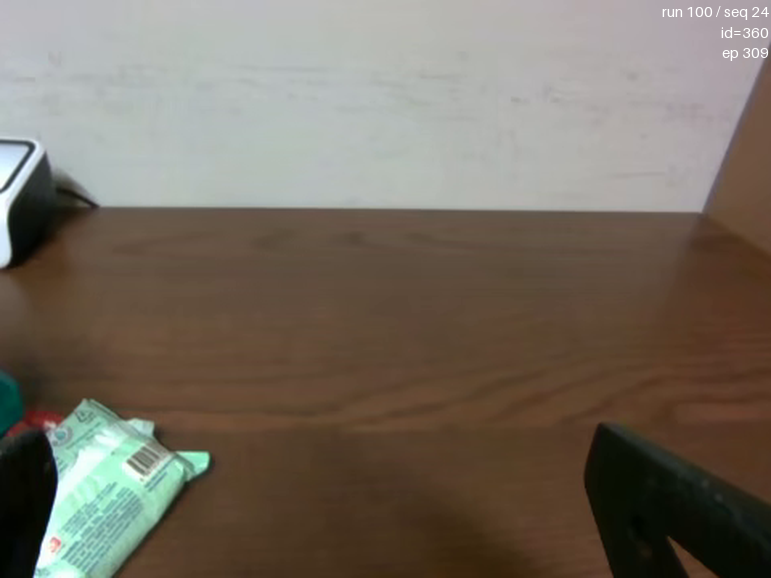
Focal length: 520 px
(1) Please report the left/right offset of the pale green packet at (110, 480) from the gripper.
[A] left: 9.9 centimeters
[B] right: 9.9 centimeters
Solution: [A] left: 9.9 centimeters
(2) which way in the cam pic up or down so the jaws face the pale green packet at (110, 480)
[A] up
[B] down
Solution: [B] down
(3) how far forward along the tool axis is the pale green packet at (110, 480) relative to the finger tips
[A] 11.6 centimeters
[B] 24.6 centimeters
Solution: [A] 11.6 centimeters
